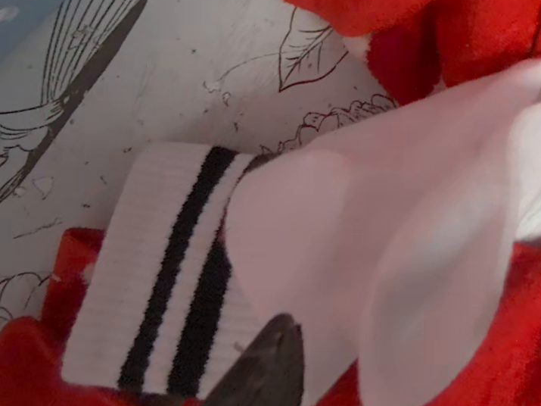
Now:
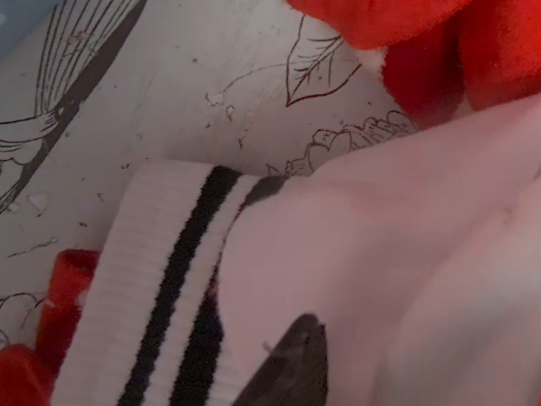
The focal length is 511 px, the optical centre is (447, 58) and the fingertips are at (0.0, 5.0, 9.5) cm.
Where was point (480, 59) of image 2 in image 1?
[454, 41]
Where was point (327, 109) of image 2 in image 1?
[316, 93]
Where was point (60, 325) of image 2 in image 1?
[67, 296]
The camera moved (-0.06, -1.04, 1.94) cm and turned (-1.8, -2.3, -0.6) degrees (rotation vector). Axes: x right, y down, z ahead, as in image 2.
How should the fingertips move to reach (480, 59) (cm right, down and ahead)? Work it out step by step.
Same point in image 1: (454, 41)
Lens distortion: small
Without the rotation = (454, 41) rotated by (1.8, 2.3, 0.6) degrees = (475, 25)
Disparity in y = 25 − 59 = -34 px
Pixels from centre = 25 − 58 = -33 px
Depth = (focal length × move down − pixels from centre × move ahead) ÷ disparity = (511 × (-1.04) − (-33) × 1.94) ÷ (-34) = (-531.44 − (-64.02)) ÷ (-34) = -467.42 ÷ (-34) = 13.7 cm
Right of the camera = (x − centre x) × depth ÷ focal length = (480 − 447) × 13.7 ÷ 511 = 0.9 cm
Down from the camera = (y − centre y) × depth ÷ focal length = (59 − 58) × 13.7 ÷ 511 = 0.0 cm
Offset = (right, down, depth) − fingertips = (0.9, 0.0, 13.7) − (0.0, 5.0, 9.5) = (0.9, -5.0, 4.2) cm
Between the fingers? no
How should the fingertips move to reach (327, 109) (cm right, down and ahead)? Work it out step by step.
Same point in image 1: (316, 93)
Lens distortion: small
Without the rotation = (316, 93) rotated by (1.8, 2.3, 0.6) degrees = (338, 75)
Disparity in y = 75 − 109 = -34 px
Pixels from centre = 75 − 58 = 17 px
Depth = (focal length × move down − pixels from centre × move ahead) ÷ disparity = (511 × (-1.04) − 17 × 1.94) ÷ (-34) = (-531.44 − 32.98) ÷ (-34) = -564.42 ÷ (-34) = 16.6 cm
Right of the camera = (x − centre x) × depth ÷ focal length = (327 − 447) × 16.6 ÷ 511 = -3.9 cm
Down from the camera = (y − centre y) × depth ÷ focal length = (109 − 58) × 16.6 ÷ 511 = 1.7 cm
Offset = (right, down, depth) − fingertips = (-3.9, 1.7, 16.6) − (0.0, 5.0, 9.5) = (-3.9, -3.3, 7.1) cm
Between the fingers? no
